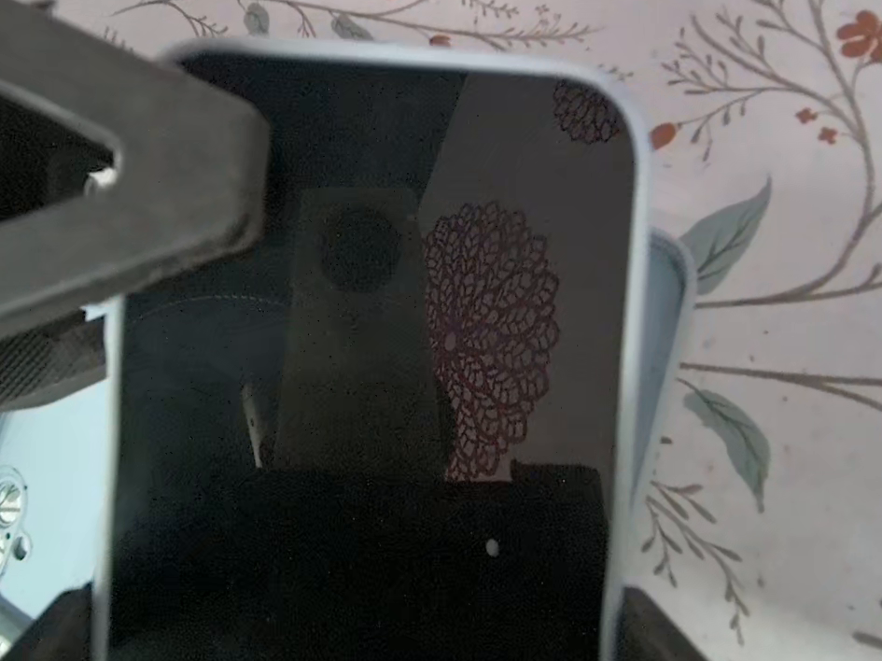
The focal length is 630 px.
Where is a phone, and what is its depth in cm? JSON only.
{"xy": [373, 411], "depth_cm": 8.5}
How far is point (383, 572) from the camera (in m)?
0.085
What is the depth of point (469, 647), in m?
0.085
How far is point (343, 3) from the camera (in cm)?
22.8
